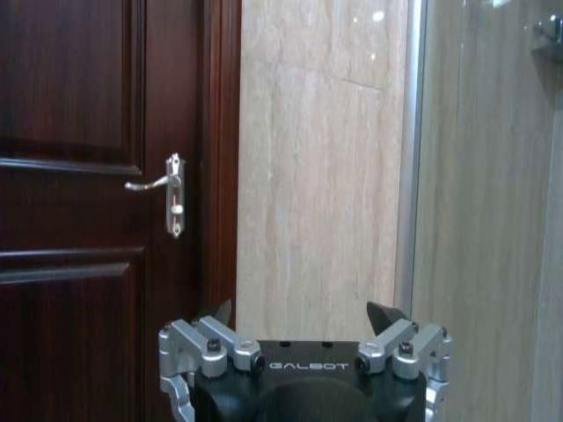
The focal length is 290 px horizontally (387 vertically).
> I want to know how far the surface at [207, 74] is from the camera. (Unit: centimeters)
roughly 61.8 centimeters
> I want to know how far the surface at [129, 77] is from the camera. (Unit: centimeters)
roughly 63.7 centimeters
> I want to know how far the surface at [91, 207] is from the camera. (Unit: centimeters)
roughly 61.6 centimeters
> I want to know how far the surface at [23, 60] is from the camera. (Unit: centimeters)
roughly 57.1 centimeters
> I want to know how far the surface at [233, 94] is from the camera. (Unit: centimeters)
roughly 60.6 centimeters
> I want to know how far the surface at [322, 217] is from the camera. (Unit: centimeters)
roughly 73.1 centimeters
